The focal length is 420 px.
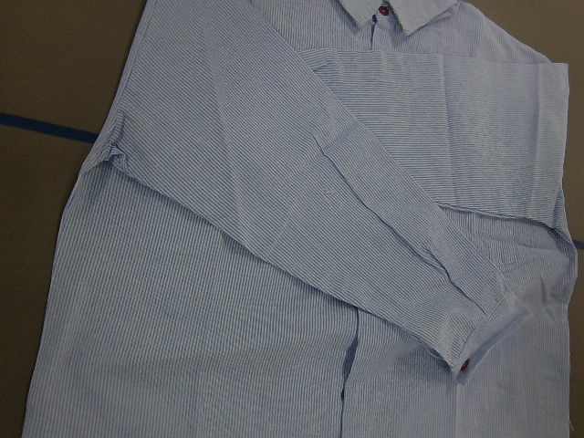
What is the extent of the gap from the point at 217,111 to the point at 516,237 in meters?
0.365

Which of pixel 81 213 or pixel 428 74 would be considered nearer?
pixel 81 213

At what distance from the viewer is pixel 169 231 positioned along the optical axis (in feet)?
1.221

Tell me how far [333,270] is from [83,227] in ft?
0.737

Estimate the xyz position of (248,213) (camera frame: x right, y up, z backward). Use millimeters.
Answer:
(-40, 7, -392)

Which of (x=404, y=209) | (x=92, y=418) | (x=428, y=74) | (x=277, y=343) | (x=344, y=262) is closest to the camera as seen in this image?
(x=92, y=418)

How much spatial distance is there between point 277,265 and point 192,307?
0.084 m

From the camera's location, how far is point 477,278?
452 millimetres

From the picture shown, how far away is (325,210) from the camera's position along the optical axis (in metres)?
0.418

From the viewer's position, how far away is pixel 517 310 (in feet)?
1.501

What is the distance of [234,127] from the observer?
1.317ft

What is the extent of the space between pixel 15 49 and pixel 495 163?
19.64 inches

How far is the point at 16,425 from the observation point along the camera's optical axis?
12.47 inches

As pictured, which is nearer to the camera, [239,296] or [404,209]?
[239,296]

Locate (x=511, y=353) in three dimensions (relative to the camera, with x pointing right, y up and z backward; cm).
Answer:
(24.2, -14.6, -46.7)

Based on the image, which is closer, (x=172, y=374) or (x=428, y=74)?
(x=172, y=374)

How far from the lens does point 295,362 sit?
38.7 cm

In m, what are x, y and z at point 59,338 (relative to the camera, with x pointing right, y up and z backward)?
(-0.182, -0.091, -0.331)

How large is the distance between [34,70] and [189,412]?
0.316m

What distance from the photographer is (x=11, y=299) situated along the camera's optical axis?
32.9 centimetres

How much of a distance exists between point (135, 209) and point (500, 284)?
377 mm

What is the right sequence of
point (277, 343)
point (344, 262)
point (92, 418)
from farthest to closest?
point (344, 262) → point (277, 343) → point (92, 418)

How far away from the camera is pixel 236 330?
375 mm
